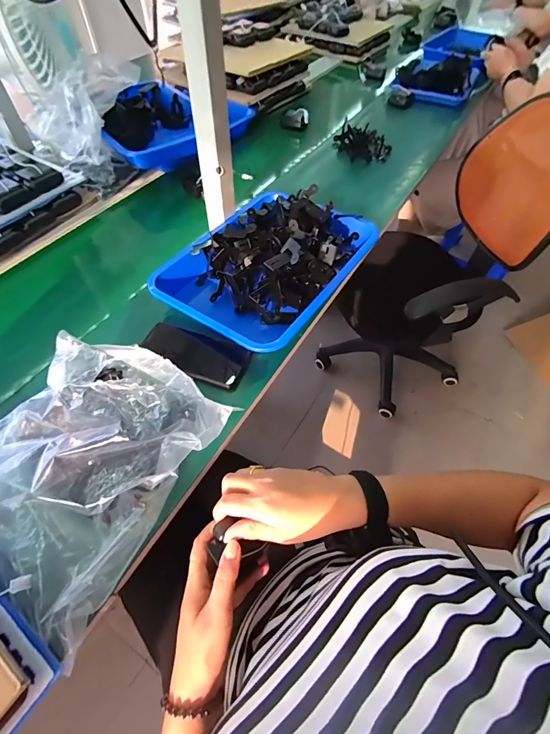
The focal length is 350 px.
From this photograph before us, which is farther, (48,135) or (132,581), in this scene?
(48,135)

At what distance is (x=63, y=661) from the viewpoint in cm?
31.9

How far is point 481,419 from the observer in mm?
1323

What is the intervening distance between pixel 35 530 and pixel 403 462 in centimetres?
119.2

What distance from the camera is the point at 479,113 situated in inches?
57.77

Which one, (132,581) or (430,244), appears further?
(430,244)

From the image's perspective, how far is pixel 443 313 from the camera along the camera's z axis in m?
0.867

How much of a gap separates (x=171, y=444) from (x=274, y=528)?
15.4 centimetres

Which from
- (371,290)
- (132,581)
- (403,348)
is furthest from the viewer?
(403,348)

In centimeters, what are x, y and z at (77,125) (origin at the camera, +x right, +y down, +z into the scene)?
(-37.8, -46.3, 66.5)

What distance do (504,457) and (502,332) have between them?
0.553 metres

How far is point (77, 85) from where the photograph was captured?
64.0 centimetres

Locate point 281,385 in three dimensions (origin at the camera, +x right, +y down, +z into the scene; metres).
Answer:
(0.024, 0.076, 1.384)

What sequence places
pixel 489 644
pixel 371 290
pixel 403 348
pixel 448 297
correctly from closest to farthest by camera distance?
pixel 489 644, pixel 448 297, pixel 371 290, pixel 403 348

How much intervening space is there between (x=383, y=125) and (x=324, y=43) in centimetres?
52.9

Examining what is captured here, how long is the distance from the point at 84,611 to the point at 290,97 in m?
1.339

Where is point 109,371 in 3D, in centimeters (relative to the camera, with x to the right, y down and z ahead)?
(-23.9, 0.7, 50.1)

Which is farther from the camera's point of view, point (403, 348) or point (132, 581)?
point (403, 348)

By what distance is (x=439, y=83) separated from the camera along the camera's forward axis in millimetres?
1173

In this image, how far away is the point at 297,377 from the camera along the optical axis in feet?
4.585

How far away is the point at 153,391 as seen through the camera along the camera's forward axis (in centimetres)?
36.9

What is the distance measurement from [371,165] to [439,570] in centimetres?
94.7

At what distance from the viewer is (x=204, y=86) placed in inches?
19.50
